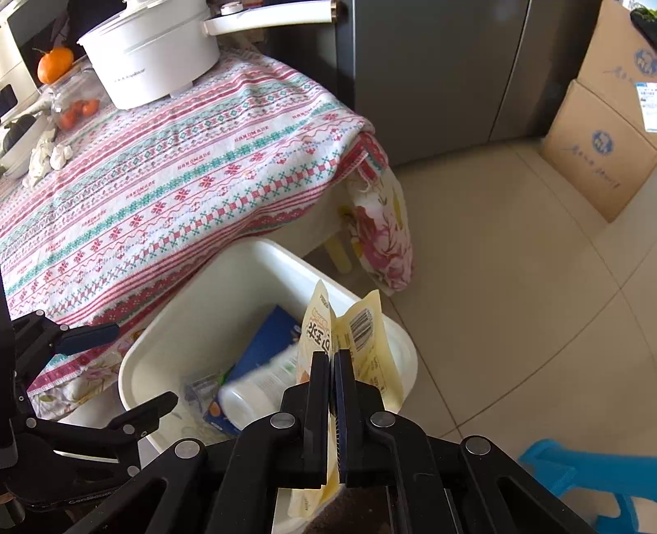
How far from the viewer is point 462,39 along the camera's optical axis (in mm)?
404

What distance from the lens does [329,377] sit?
0.09m

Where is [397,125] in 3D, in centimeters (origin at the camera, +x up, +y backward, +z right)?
(29.9, -54.5, 13.4)

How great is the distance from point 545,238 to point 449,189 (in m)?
0.28

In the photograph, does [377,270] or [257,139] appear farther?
[377,270]

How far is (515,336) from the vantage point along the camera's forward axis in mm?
512

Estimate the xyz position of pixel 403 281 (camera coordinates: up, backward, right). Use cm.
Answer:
(-0.8, -47.2, 11.5)

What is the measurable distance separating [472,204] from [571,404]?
1.662 ft

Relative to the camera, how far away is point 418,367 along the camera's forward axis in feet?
1.63

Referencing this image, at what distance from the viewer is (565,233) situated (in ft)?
2.05

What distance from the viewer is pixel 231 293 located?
334 mm

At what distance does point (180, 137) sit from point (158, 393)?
309 millimetres

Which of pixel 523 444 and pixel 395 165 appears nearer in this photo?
pixel 523 444

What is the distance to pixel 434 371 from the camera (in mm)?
493

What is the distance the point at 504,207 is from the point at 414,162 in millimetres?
252

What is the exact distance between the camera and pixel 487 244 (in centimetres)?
60.7

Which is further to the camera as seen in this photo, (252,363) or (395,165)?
(395,165)

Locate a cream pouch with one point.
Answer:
(365, 329)
